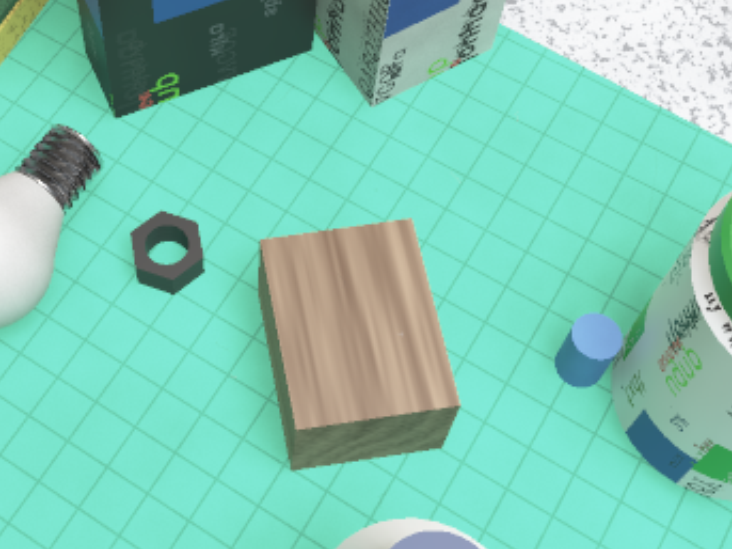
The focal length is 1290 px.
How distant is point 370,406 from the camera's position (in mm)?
425

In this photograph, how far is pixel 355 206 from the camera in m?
0.51

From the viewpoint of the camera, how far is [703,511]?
467mm

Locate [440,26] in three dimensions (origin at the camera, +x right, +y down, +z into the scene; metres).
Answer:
(0.029, -0.096, 0.501)

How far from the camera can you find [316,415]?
422 millimetres

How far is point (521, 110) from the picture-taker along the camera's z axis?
0.53 m

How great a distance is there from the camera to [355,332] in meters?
0.44

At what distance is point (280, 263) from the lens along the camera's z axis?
44.4cm

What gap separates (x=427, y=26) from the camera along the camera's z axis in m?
0.49

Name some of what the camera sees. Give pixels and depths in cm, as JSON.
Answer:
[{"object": "cap", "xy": [587, 351], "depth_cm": 45.9}, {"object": "block", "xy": [355, 344], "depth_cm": 43.4}, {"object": "bulb", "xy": [1, 236], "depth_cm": 43.2}]
